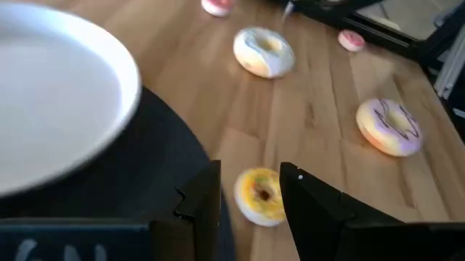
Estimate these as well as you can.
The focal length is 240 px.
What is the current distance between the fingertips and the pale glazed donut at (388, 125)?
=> Looks like 24.5 cm.
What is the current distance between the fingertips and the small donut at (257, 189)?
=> Looks like 8.8 cm.
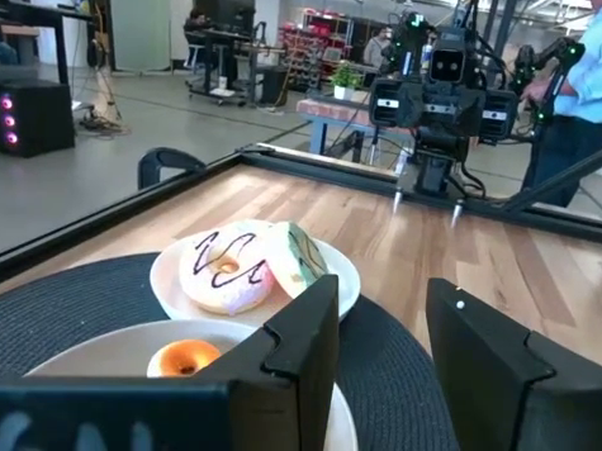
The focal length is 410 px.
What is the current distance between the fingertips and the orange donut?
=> Looks like 22.2 cm.
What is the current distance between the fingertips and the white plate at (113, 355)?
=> Looks like 24.7 cm.
